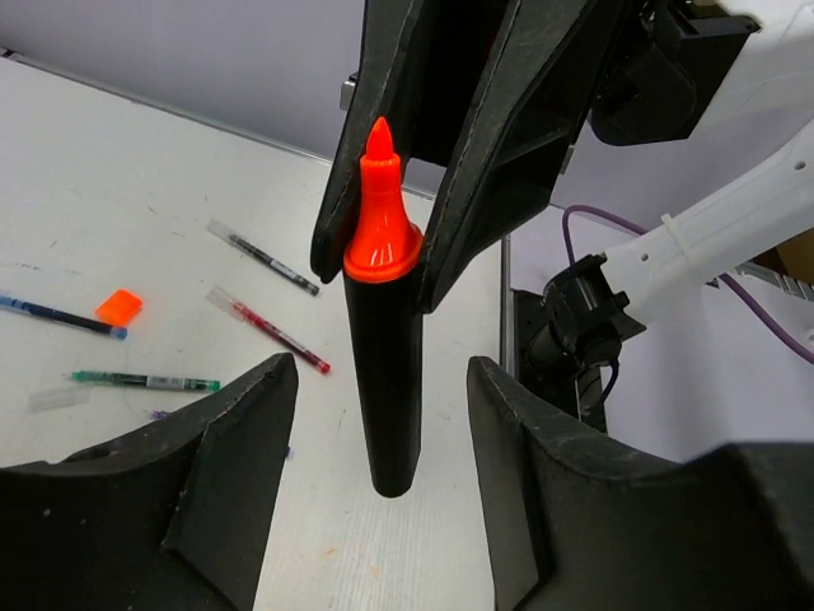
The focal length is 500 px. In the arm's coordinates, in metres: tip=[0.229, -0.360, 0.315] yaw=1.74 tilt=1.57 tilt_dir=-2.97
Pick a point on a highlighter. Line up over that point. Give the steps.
Highlighter: at (388, 382)
Going straight down, the gripper lands at: (379, 366)
Offset right in the image: about -0.003 m
Offset up in the image: about -0.019 m
Image right, in the arm's axes = (cos(yaw), sin(yaw)) = (cos(1.74), sin(1.74)) = (-0.168, 0.986)
Image up, in the arm's axes = (-sin(yaw), cos(yaw)) = (-0.986, -0.168)
Move = offset right * image right + offset up * image up = -0.003 * (-0.168, 0.986) + (-0.019) * (-0.986, -0.168) = (0.019, 0.000) m
Goal = tip + move = (0.229, -0.360) + (0.019, 0.000) = (0.248, -0.360) m
Length of the move = sqrt(0.019^2 + 0.000^2) = 0.019 m
Already lined up (within 0.02 m)? 0.019 < 0.02, so yes
